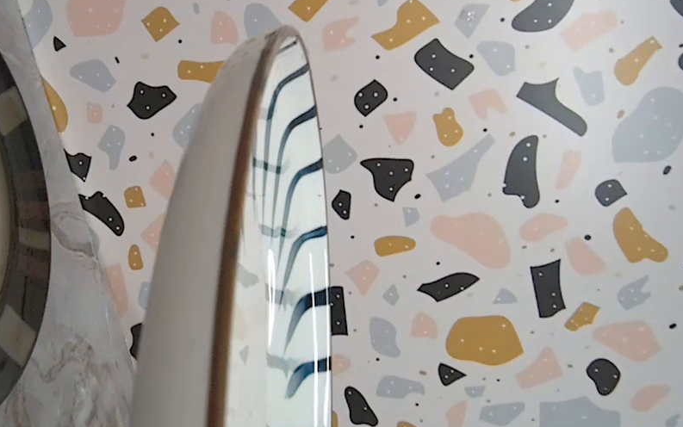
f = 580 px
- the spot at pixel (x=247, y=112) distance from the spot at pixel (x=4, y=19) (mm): 390
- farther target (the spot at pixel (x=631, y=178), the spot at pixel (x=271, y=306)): spot at pixel (x=631, y=178)
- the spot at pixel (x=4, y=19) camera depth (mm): 379
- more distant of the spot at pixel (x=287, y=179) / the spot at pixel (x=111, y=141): spot at pixel (x=111, y=141)
